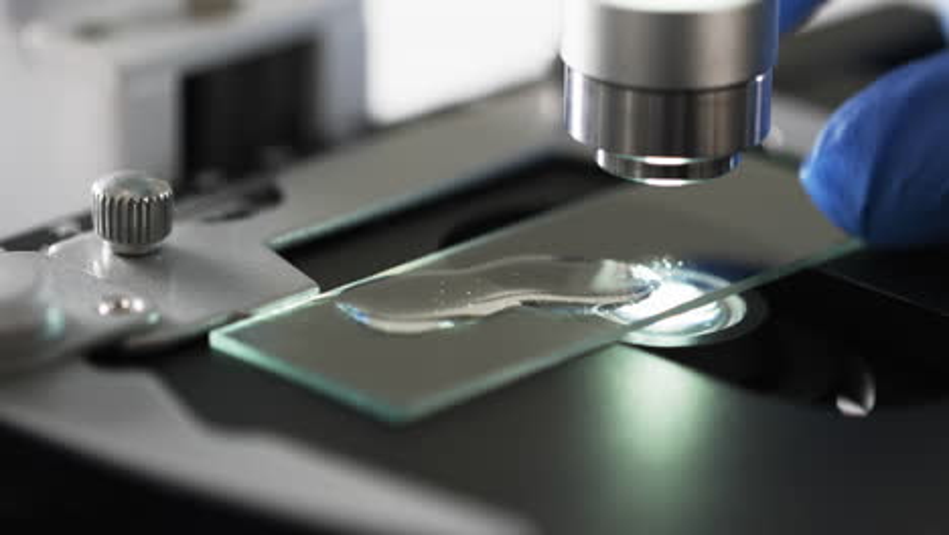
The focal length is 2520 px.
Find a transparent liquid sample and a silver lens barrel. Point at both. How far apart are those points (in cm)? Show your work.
Transparent liquid sample: pixel (499, 292), depth ≈ 28.0 cm
Silver lens barrel: pixel (666, 126), depth ≈ 25.7 cm
Gap in the image plane ≈ 2.4 cm
Depth gap = 28.0 − 25.7 = 2.3 cm
Total distance = √(gap in the image plane² + depth gap²) = √(2.4² + 2.3²) = 3.3 cm
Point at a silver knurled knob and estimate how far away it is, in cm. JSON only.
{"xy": [132, 211], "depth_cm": 27.7}
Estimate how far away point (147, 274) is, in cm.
27.8
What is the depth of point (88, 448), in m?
0.238
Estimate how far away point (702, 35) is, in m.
0.252
